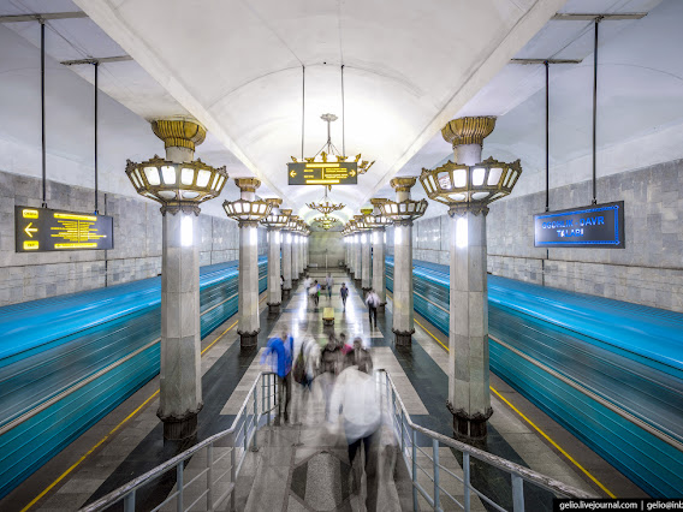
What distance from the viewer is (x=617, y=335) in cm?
496

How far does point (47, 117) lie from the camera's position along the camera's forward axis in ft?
20.3

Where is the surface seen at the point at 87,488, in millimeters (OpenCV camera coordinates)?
(-3485, 3180, 4125)

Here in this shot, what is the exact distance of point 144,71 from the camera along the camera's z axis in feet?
12.3

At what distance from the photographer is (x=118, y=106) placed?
6.34 m

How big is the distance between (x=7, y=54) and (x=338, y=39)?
16.5 feet

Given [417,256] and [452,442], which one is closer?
[452,442]

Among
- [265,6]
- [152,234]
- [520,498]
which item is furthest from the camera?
[152,234]

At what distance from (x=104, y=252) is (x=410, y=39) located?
31.4 feet

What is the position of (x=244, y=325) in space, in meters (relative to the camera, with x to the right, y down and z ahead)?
(-3.40, 2.41, 10.79)

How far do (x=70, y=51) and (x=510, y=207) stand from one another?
1262 cm

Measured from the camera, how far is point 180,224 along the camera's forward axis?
5567 millimetres

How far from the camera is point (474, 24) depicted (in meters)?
3.89

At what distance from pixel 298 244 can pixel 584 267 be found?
23.4 meters

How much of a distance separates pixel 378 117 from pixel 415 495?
7.25m

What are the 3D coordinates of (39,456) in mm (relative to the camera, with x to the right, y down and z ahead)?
(-4510, 2980, 4454)

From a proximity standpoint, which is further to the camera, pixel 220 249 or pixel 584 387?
pixel 220 249

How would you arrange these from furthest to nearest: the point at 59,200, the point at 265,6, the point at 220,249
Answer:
the point at 220,249 → the point at 59,200 → the point at 265,6

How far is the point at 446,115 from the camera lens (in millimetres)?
5445

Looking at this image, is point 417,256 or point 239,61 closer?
point 239,61

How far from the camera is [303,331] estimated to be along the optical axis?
12062mm

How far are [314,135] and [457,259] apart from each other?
18.7ft

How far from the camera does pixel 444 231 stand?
64.9 feet
